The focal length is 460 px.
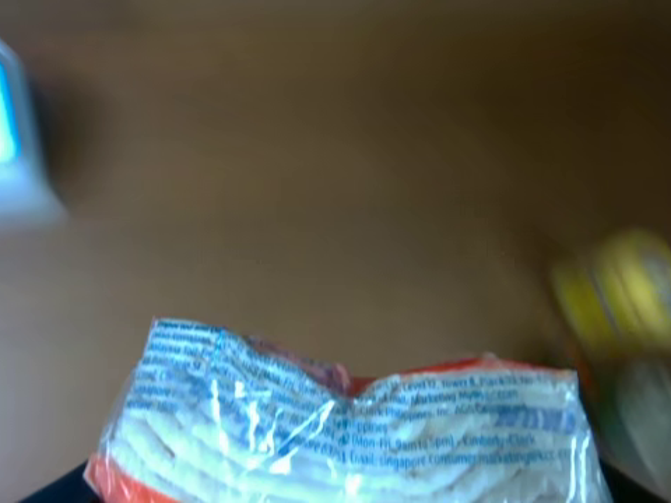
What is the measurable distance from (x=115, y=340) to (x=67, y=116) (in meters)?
0.20

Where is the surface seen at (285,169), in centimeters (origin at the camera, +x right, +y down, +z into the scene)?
(-4.5, -7.6, 42.2)

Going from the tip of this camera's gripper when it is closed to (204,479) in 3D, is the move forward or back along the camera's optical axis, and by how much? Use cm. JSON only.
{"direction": "back", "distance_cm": 3.3}

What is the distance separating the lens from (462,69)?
1.618 ft

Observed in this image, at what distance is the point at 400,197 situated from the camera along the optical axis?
436 mm

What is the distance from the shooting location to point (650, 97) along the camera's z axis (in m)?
0.54

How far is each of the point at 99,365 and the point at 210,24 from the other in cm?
33.3

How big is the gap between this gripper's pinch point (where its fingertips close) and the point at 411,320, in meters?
0.32

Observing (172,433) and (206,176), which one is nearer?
(172,433)

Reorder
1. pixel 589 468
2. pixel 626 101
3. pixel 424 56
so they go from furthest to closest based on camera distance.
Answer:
1. pixel 626 101
2. pixel 424 56
3. pixel 589 468

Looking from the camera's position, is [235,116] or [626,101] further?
[626,101]

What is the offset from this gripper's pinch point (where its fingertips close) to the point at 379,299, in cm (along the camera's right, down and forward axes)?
(3.7, 0.8, 30.9)

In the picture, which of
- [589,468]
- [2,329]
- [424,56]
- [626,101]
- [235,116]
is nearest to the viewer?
[589,468]

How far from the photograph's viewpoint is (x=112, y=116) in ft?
1.33

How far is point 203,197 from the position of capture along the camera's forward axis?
0.40 metres

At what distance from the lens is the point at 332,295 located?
39.8 centimetres

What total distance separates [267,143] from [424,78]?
187mm

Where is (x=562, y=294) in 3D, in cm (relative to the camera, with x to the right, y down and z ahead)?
(22.5, 4.2, 43.9)

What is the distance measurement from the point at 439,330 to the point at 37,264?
0.34 m

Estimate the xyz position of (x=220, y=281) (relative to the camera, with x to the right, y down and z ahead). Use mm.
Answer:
(-96, 25, 384)

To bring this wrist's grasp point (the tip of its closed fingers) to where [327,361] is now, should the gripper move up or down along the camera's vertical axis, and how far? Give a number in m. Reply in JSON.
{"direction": "down", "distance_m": 0.057}

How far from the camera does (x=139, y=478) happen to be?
0.218ft

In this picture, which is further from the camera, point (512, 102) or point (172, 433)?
point (512, 102)

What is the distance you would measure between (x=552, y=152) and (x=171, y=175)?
0.39m

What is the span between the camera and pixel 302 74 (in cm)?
45.4

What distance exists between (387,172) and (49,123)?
0.992ft

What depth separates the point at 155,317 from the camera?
1.203ft
